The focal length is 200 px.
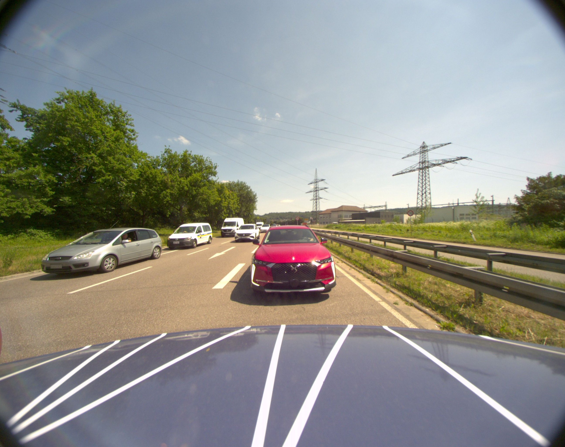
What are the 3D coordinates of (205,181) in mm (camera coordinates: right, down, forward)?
(-9989, -5608, 25205)

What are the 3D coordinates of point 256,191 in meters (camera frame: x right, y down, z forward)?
(-8.12, -10.13, 58.16)

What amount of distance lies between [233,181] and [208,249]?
135ft

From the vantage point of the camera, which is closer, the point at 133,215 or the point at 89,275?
the point at 89,275

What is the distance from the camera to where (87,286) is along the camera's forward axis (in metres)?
5.89

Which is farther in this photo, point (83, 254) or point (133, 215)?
point (133, 215)

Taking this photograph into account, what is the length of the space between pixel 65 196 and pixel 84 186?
3.04 metres

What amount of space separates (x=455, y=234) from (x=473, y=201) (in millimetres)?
11402

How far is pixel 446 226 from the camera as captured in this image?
1039 inches

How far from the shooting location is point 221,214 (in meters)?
34.8

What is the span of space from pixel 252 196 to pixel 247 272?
51047mm

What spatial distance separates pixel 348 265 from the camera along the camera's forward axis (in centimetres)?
729

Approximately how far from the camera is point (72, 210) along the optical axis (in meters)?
18.7

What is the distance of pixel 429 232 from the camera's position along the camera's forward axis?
25398 mm

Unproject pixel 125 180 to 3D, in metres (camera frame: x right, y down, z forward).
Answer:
(-16.13, -4.63, 20.30)

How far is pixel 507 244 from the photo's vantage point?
561 inches

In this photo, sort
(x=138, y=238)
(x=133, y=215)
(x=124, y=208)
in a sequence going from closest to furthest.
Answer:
(x=138, y=238), (x=124, y=208), (x=133, y=215)

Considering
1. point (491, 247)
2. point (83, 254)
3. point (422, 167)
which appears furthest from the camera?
point (422, 167)

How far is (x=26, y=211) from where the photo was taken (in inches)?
572

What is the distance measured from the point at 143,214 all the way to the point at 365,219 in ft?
241

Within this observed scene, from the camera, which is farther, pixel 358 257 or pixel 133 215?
pixel 133 215

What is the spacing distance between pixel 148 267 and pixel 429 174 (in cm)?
6648

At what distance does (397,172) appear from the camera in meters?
61.3
